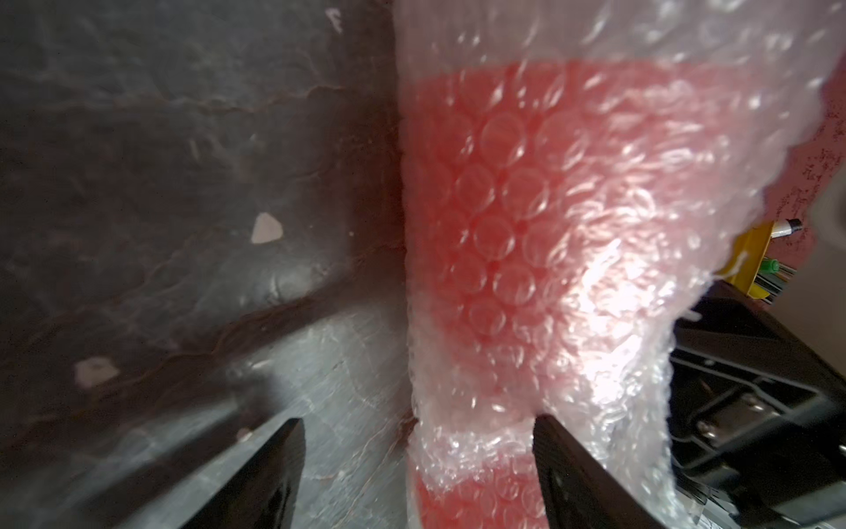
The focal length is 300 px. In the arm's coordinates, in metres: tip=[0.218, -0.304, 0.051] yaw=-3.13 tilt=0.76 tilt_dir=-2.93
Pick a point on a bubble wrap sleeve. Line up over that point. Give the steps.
Bubble wrap sleeve: pixel (600, 125)
Spot straight below the gripper: (357, 371)
Offset right in the picture ≈ 0.023 m
Offset up in the picture ≈ 0.083 m
Picture right, in the arm's axes = (cos(yaw), sin(yaw)) = (cos(-3.13), sin(-3.13)) = (-1.000, -0.012)
Picture up, in the arm's axes = (-sin(yaw), cos(yaw)) = (0.012, -1.000)
Move = offset right * picture right + offset up * picture up = 0.023 * (-1.000, -0.012) + 0.083 * (0.012, -1.000) = (-0.022, -0.083) m
Target = tip + move = (0.218, -0.304) + (-0.022, -0.083) = (0.196, -0.387) m
Distance to move = sqrt((-0.022)^2 + (-0.083)^2) = 0.086 m
Lined up already (within 0.02 m)? 0.086 >= 0.02, so no
